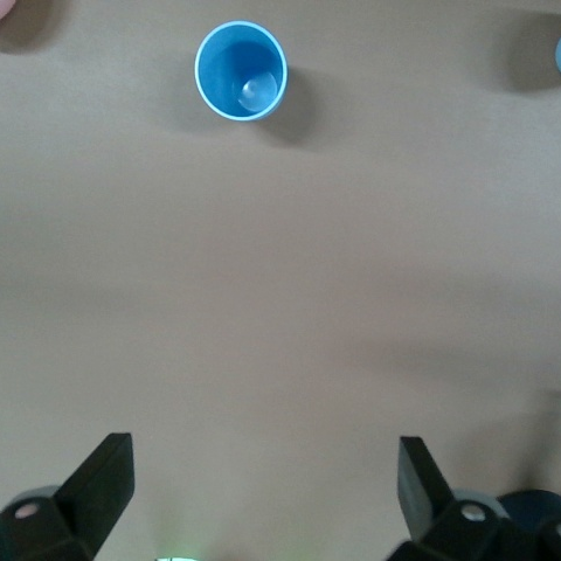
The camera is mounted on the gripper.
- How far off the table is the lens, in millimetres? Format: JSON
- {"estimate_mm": 518}
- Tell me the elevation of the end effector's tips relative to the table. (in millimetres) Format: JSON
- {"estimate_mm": 377}
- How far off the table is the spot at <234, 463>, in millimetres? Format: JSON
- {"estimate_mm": 0}
